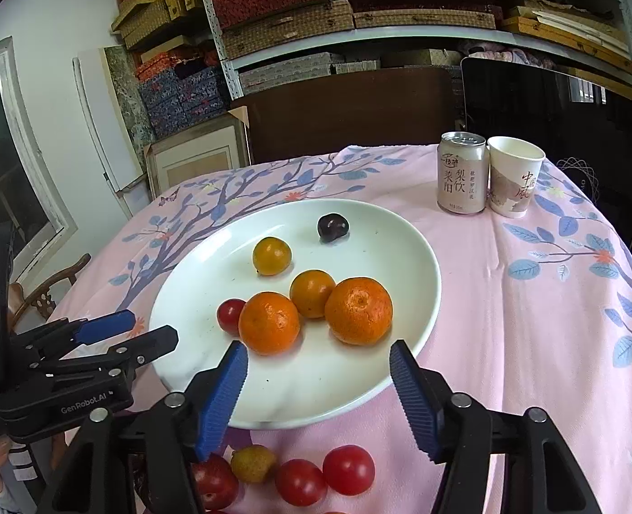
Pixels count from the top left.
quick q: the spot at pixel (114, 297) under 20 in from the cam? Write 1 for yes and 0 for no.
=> 1
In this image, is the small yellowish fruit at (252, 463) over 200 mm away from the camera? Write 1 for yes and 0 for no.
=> 0
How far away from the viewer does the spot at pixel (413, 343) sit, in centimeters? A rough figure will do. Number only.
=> 16
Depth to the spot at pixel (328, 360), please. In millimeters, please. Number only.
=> 191
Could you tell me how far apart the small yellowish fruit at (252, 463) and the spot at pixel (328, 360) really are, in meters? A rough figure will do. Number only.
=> 0.09
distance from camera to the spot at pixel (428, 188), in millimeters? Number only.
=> 364
